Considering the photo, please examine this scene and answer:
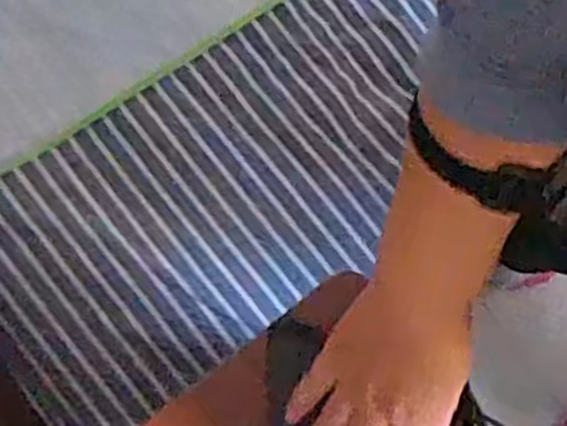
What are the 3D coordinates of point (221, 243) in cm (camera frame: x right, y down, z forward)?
(-6.1, 3.0, 84.3)

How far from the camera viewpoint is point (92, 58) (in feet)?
2.782

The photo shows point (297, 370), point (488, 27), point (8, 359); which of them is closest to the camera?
point (488, 27)

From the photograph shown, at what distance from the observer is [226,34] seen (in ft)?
2.816

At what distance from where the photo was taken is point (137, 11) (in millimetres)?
859

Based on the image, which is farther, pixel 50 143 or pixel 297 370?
pixel 50 143

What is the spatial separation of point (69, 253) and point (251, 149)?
205mm

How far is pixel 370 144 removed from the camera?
852 mm

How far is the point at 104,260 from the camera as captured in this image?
84.2 centimetres

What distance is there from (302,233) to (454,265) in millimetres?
311

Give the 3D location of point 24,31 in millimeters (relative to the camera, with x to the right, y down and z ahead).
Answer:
(-257, -180, 847)

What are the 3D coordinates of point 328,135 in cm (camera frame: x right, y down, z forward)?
(4.5, -7.8, 85.6)

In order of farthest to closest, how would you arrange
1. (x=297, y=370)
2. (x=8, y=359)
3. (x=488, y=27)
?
(x=8, y=359), (x=297, y=370), (x=488, y=27)

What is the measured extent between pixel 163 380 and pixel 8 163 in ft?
0.849

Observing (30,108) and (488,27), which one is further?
(30,108)

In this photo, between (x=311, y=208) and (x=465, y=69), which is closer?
(x=465, y=69)

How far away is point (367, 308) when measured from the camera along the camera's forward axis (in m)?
0.581

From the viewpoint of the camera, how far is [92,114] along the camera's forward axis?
84.2cm

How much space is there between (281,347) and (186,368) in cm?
24.2

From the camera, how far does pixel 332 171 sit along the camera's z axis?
0.852m

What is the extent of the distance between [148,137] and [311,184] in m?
0.167

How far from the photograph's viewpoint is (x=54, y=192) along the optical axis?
0.843 meters

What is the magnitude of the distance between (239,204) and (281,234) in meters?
0.050
